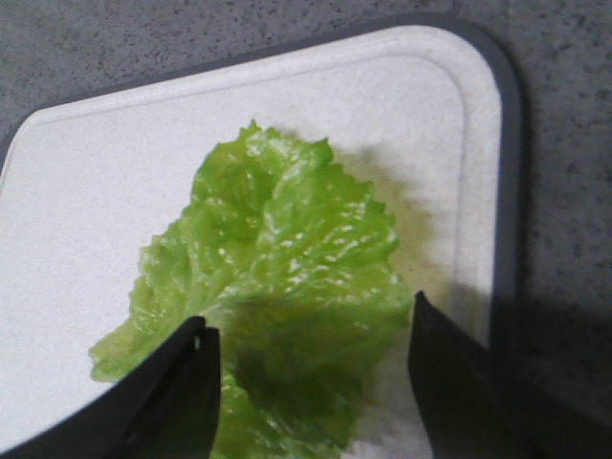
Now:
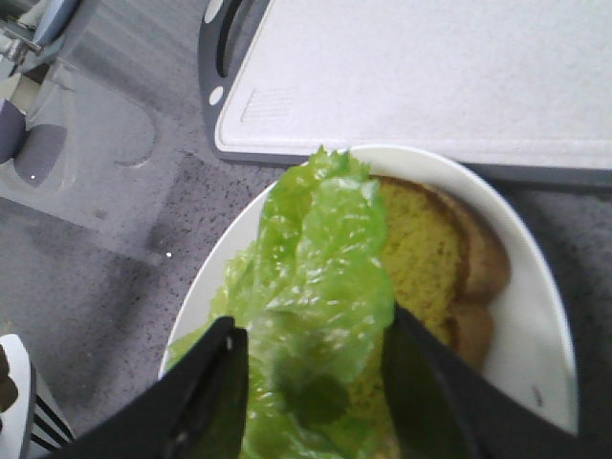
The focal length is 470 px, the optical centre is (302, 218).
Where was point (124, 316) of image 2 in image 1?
out of view
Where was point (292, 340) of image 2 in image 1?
moved
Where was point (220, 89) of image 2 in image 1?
out of view
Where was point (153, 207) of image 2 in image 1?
out of view
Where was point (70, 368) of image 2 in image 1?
out of view
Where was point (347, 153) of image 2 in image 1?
moved
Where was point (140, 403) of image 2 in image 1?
on the gripper
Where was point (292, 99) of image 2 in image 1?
out of view
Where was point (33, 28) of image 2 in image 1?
out of view
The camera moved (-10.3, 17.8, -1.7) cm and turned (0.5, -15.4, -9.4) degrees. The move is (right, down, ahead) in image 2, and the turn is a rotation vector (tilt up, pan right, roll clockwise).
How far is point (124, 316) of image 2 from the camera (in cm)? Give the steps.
Same point in image 1: out of view, so can't triangulate
Depth by eye ≈ 32.1 cm
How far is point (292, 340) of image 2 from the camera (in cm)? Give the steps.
Same point in image 1: it moved, so can't triangulate
Depth by eye ≈ 11.3 cm
